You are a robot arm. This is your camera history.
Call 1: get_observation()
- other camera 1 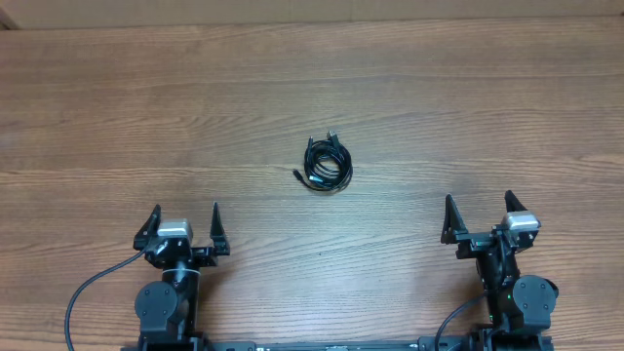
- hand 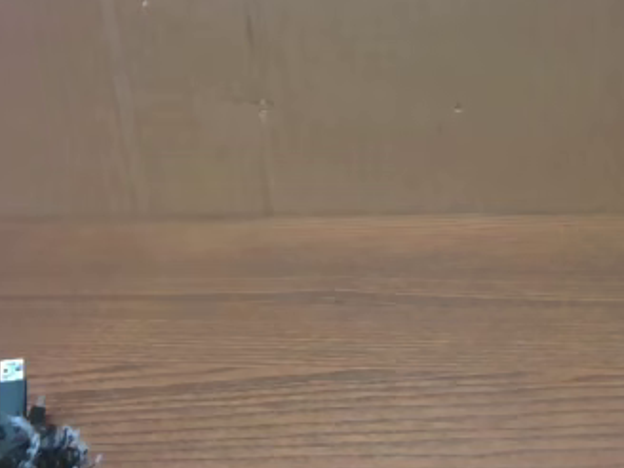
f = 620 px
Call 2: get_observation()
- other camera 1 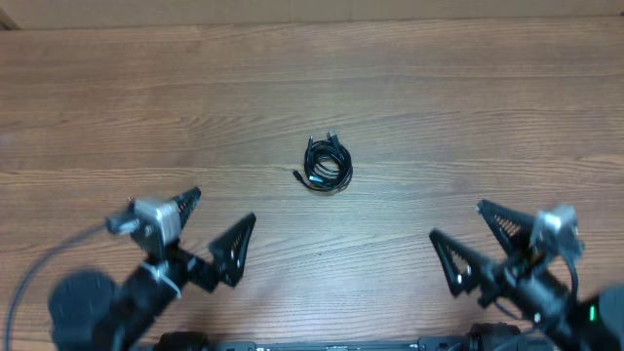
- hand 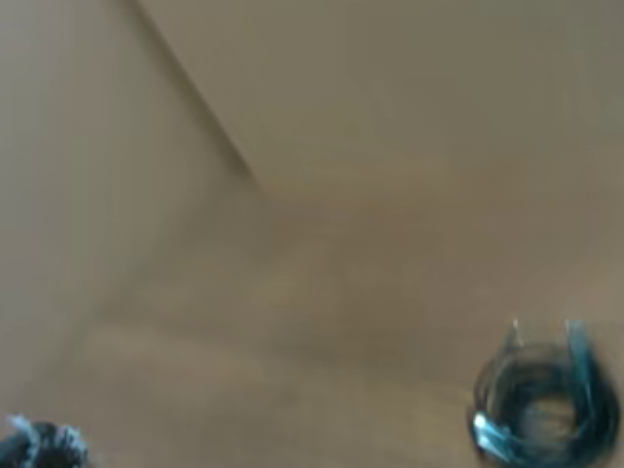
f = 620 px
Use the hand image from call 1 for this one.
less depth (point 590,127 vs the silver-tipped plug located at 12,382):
silver-tipped plug located at 12,382
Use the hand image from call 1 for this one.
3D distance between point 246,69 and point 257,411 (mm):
348
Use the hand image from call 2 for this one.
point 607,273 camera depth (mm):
563
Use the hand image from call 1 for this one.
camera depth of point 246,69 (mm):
606
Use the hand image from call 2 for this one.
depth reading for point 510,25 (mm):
688
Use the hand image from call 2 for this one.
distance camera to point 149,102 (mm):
1127
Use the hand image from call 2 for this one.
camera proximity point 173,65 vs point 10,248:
point 10,248
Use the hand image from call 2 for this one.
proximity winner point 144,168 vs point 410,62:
point 410,62
